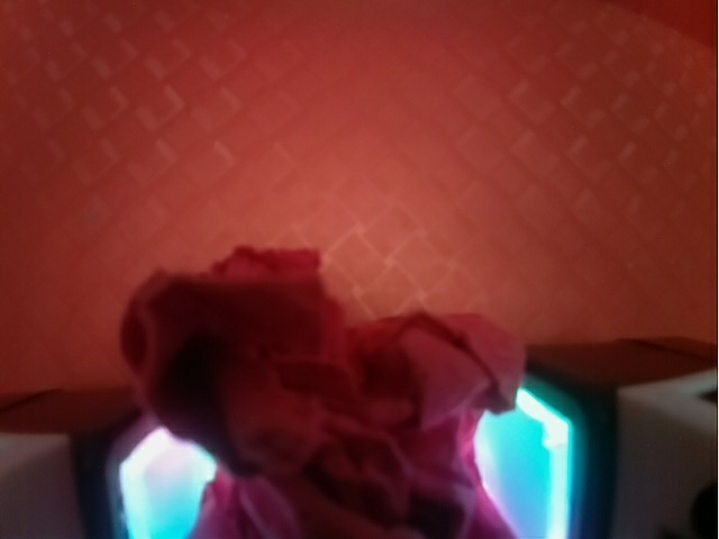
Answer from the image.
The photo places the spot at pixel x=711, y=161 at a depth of 84 mm.
